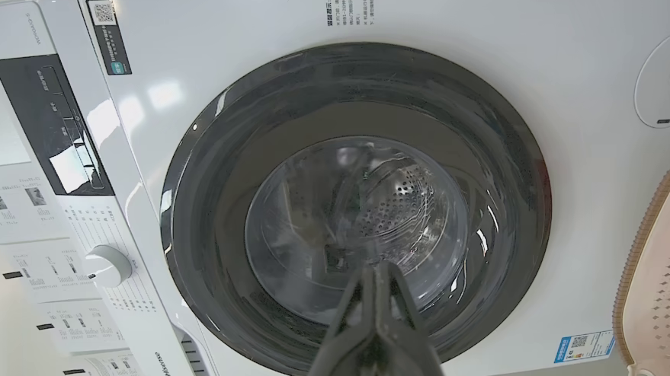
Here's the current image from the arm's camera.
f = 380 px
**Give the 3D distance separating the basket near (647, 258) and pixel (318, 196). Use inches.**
15.5

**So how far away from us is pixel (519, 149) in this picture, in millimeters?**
394

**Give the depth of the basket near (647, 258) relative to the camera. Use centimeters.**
38.0

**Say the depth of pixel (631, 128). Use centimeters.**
40.3

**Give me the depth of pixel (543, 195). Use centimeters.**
41.7

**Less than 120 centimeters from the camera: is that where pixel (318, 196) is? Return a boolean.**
true

